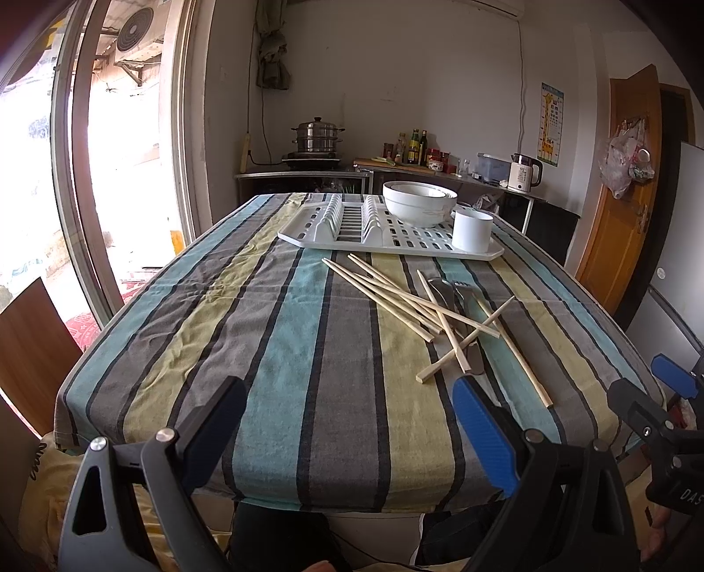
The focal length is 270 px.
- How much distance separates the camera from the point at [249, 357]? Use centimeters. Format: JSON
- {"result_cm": 22.6}
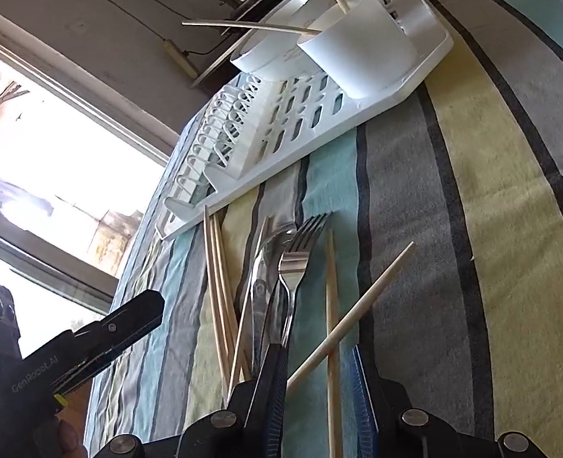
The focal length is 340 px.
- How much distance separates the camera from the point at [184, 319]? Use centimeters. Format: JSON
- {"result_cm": 27.5}
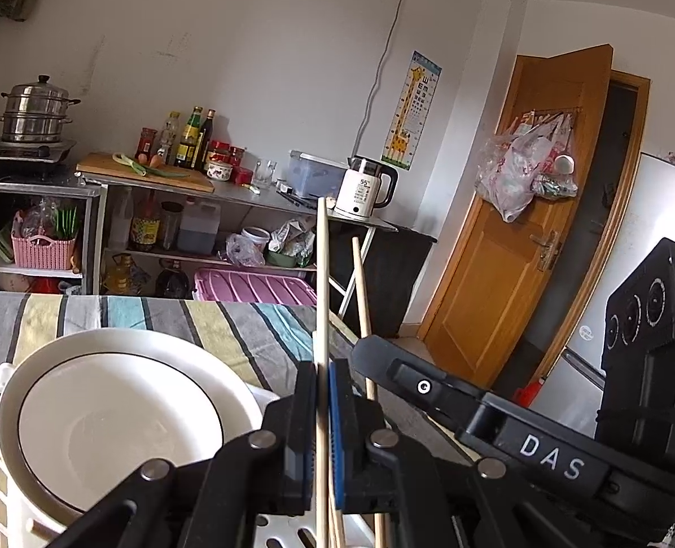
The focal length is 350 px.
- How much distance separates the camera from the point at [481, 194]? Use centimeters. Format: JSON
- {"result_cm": 172.5}
